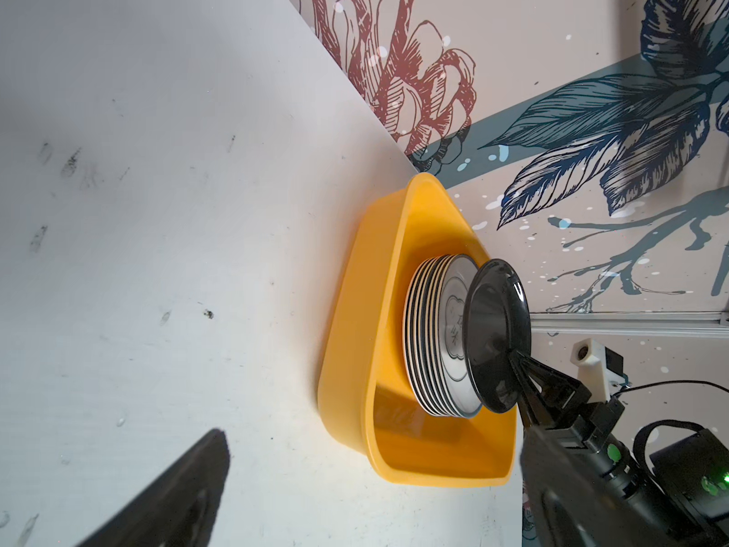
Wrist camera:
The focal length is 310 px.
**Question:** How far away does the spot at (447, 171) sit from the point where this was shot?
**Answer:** 43.8 centimeters

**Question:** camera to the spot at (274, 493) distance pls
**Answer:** 22.5 centimeters

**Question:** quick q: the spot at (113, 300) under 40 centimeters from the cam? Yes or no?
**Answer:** yes

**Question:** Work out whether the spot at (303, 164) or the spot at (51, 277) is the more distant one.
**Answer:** the spot at (303, 164)

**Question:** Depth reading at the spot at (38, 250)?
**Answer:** 14.4 centimeters

